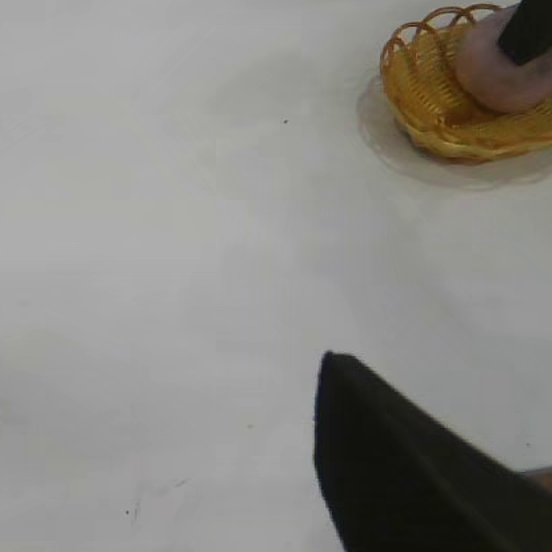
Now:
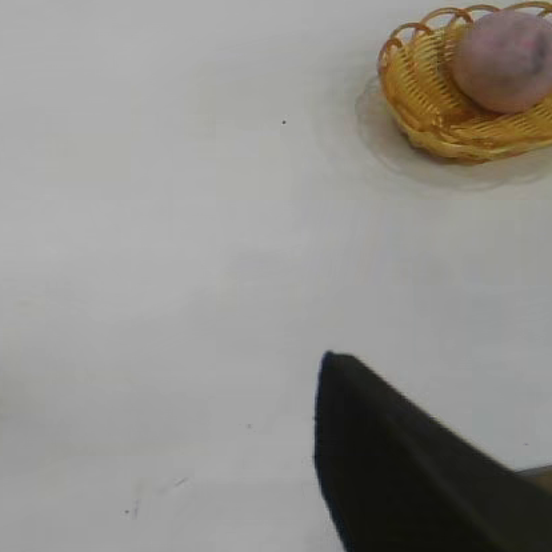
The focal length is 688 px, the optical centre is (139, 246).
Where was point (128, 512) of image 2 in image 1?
[129, 513]
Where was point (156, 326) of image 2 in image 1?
[157, 325]
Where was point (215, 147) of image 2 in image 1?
[216, 146]
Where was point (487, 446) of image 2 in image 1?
[489, 447]
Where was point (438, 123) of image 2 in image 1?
[439, 122]
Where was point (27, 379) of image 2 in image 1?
[27, 379]
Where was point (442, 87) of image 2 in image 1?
[444, 86]
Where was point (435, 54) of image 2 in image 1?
[437, 53]
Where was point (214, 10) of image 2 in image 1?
[215, 9]
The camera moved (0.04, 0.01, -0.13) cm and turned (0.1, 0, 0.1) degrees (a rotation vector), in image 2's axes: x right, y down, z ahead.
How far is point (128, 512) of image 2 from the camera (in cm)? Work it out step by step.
In image 1: (129, 513)
Lens distortion: small
Corrected for the turn = (129, 513) rotated by (-0.1, 0, -0.1) degrees = (129, 514)
Parallax in y = 514 - 512 = 2 px, too small to triangulate
Depth ≈ 32.7 cm
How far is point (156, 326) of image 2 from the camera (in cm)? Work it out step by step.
In image 1: (157, 325)
Lens distortion: small
Corrected for the turn = (157, 325) rotated by (-0.1, 0, -0.1) degrees = (157, 326)
Parallax in x = 157 - 156 = 1 px, too small to triangulate
Depth ≈ 38.3 cm
